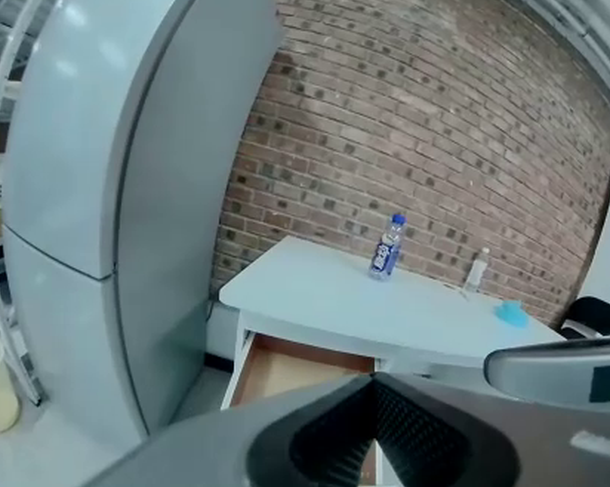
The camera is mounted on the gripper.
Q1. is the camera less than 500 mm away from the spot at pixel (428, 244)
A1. no

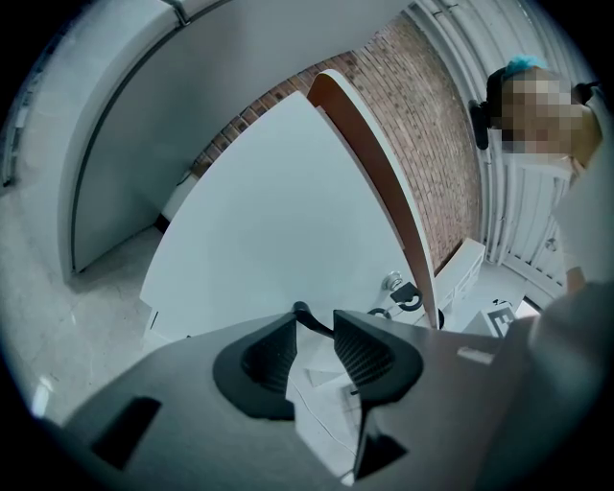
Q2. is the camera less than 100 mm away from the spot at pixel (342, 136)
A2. no

